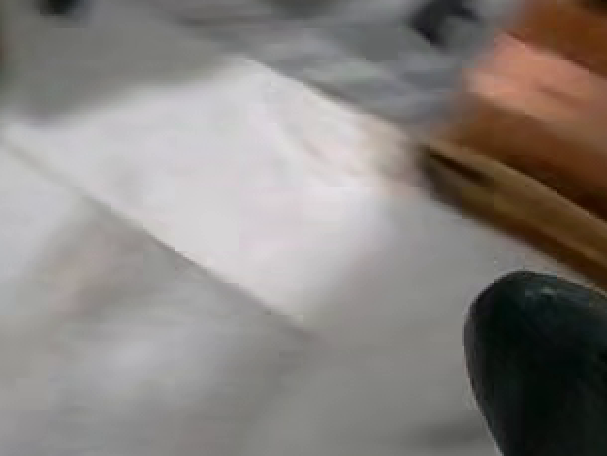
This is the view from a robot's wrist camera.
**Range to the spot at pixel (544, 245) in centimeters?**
92.1

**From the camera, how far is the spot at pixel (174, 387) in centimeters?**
80.1

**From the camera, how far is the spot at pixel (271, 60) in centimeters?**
103.3

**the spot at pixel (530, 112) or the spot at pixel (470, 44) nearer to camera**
spot at pixel (530, 112)

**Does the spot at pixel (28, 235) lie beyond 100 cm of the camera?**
no

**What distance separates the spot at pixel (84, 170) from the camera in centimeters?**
92.0

